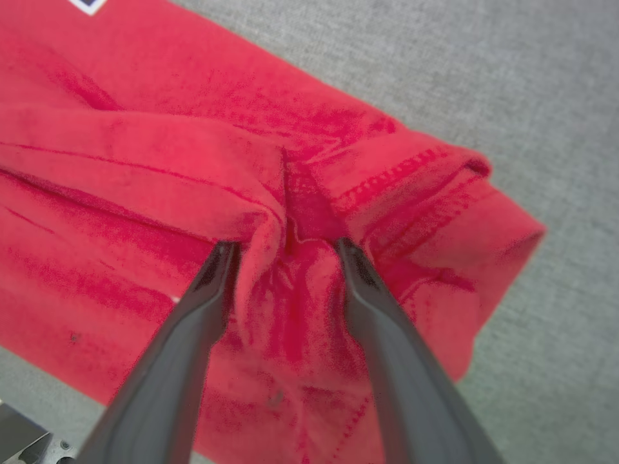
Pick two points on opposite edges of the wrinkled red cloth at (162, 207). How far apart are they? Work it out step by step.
Actual size ≈ 14.2 cm
Endpoints: (74, 386), (244, 41)
Apparent size = √((244 − 74)² + (386 − 41)²) = 385 px
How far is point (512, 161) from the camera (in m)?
0.096
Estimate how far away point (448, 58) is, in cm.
9.7
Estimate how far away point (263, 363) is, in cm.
10.3
